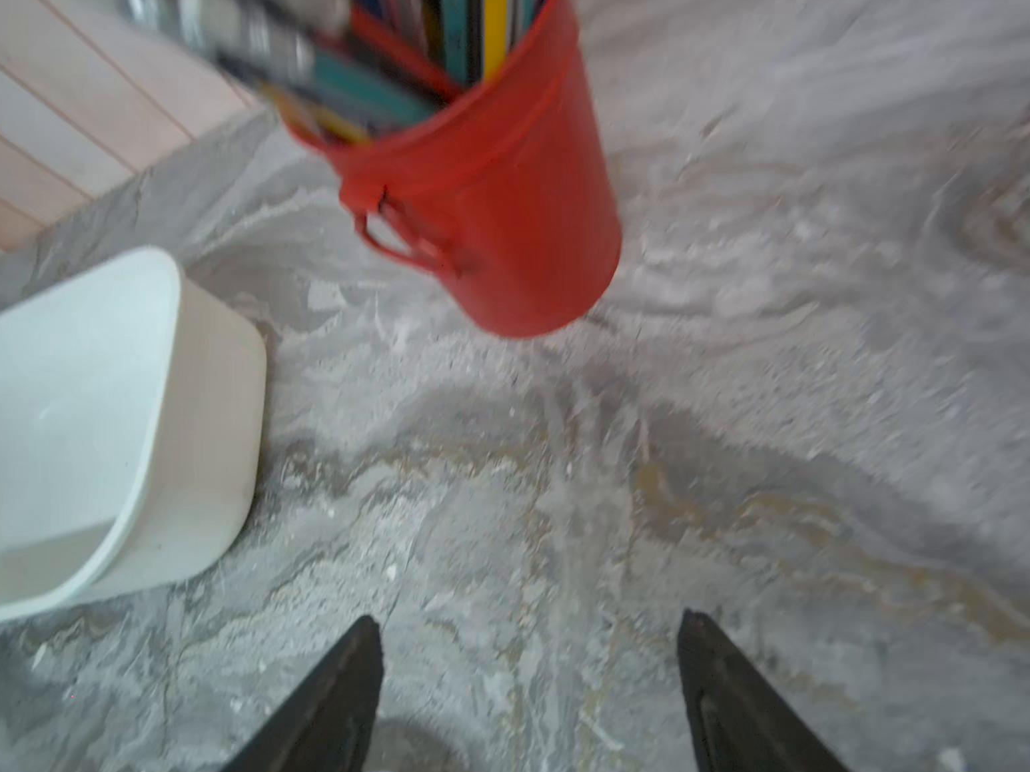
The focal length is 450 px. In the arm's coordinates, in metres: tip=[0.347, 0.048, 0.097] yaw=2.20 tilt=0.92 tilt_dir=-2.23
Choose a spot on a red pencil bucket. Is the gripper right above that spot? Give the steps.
Red pencil bucket: at (488, 185)
Spot straight below the gripper: (615, 621)
Offset right in the image ≈ -0.012 m
Offset up in the image ≈ 0.114 m
Image right, in the arm's axes = (cos(yaw), sin(yaw)) = (cos(2.20), sin(2.20)) = (-0.589, 0.808)
Image up, in the arm's axes = (-sin(yaw), cos(yaw)) = (-0.808, -0.589)
Move = offset right · image right + offset up · image up = -0.012 · (-0.589, 0.808) + 0.114 · (-0.808, -0.589) = (-0.085, -0.077) m
New position = tip + move = (0.347, 0.048) + (-0.085, -0.077) = (0.262, -0.029) m
Distance to move = √((-0.085)² + (-0.077)²) = 0.115 m
Lined up (within 0.02 m)? 0.115 ≥ 0.02, so no
